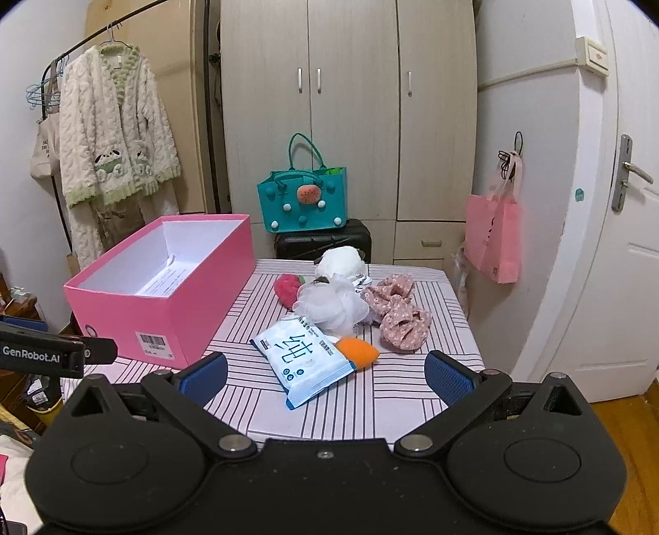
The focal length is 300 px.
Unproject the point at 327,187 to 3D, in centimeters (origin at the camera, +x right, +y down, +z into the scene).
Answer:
(1.0, -33.5, 101.1)

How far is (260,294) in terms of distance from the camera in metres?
0.51

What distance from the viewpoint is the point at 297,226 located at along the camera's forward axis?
108.4cm

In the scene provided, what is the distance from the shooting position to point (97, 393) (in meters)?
0.07

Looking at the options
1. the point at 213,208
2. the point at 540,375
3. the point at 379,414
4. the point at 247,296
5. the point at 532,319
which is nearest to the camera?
the point at 379,414

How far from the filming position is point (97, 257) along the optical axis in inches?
35.76

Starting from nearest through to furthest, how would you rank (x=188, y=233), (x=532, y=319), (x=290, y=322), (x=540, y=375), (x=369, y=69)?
(x=290, y=322) → (x=188, y=233) → (x=532, y=319) → (x=540, y=375) → (x=369, y=69)

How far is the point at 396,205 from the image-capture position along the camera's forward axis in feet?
4.07

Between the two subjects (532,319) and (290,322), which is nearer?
(290,322)

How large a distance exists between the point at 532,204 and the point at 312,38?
97.3 centimetres

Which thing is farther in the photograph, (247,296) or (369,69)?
(369,69)

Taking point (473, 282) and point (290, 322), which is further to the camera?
point (473, 282)

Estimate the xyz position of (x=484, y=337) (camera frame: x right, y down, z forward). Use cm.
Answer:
(64.6, 20.8, 111.4)

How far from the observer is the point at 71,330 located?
1249mm

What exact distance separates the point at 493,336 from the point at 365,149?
0.88 metres

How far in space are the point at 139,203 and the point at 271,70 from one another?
0.80 metres

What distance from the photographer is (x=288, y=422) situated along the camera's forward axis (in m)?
0.29

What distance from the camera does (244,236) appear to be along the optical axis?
0.52m

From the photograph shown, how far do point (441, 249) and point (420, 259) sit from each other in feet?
0.37

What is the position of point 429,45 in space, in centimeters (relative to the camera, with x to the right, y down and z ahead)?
(41.6, -94.9, 88.2)

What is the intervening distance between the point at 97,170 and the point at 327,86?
2.939ft

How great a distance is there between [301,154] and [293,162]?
4.7cm

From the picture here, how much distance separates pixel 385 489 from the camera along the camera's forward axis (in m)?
0.04
